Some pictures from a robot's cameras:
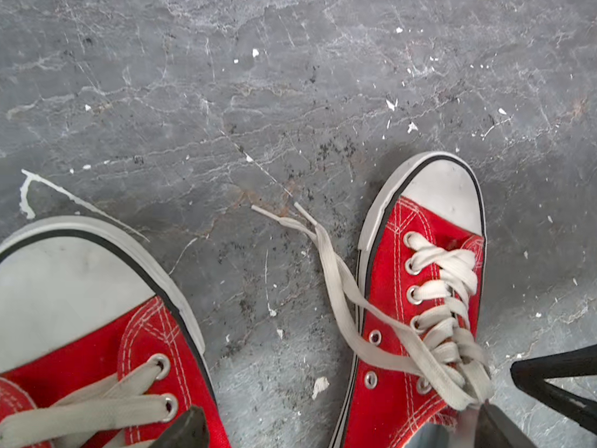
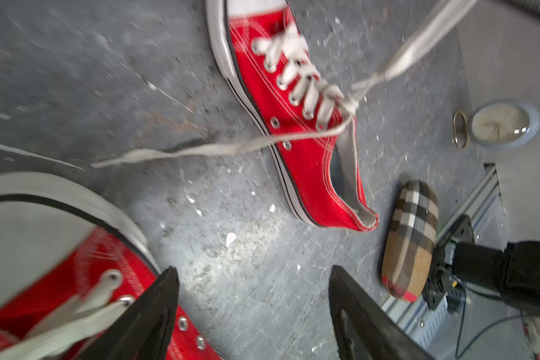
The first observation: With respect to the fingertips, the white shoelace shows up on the right side of the frame.
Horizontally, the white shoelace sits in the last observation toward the left.
